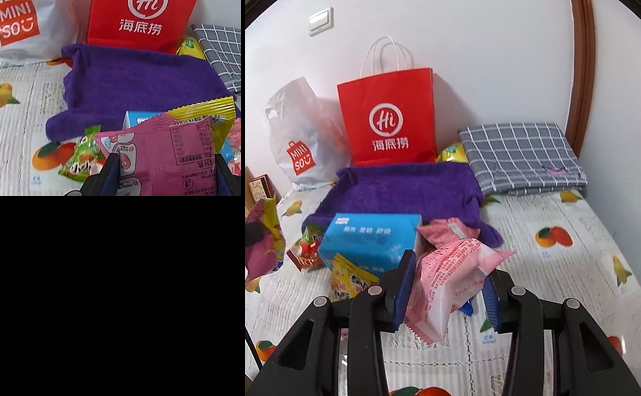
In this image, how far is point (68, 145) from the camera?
0.283 meters

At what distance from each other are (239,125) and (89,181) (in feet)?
0.950

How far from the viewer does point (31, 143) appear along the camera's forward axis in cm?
27.4

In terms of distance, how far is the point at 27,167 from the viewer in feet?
0.803

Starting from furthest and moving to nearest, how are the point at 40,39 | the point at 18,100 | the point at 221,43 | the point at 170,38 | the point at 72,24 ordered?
the point at 221,43
the point at 170,38
the point at 72,24
the point at 40,39
the point at 18,100

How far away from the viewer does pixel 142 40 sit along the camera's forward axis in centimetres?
44.1

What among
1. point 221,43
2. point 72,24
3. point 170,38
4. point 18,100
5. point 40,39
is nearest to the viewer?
point 18,100

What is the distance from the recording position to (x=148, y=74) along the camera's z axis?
0.438 meters

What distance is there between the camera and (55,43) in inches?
15.22

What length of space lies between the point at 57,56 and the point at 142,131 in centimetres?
35.9

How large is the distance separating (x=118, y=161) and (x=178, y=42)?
42.6cm

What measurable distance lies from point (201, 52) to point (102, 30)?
10.50 inches

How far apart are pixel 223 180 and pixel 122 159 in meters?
0.056

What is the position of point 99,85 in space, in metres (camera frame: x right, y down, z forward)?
(-0.042, -0.024, 0.386)

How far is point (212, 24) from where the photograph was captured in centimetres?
54.9

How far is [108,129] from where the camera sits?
29.6 centimetres

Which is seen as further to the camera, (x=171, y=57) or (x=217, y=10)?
(x=217, y=10)

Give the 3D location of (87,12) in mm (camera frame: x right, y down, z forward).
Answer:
(-93, -216, 469)

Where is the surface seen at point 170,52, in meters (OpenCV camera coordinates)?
(0.122, -0.116, 0.477)

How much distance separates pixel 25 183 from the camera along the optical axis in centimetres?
22.8

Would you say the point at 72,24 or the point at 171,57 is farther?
the point at 171,57

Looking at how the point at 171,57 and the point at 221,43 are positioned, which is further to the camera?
the point at 221,43

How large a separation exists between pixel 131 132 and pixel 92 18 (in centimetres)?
33.7
